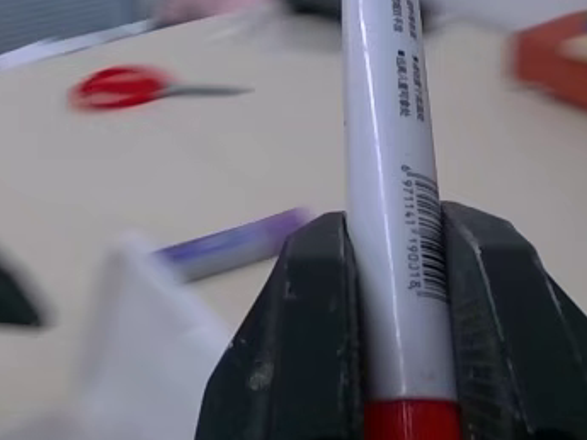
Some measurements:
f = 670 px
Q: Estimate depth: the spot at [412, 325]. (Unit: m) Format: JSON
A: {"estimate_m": 0.082}
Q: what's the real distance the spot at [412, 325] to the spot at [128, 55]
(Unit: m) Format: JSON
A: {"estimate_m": 0.745}
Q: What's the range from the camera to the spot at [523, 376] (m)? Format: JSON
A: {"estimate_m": 0.063}
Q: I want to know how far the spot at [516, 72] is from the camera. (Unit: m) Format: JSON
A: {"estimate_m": 0.631}
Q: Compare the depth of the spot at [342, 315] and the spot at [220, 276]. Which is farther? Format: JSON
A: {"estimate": "spot at [220, 276]"}
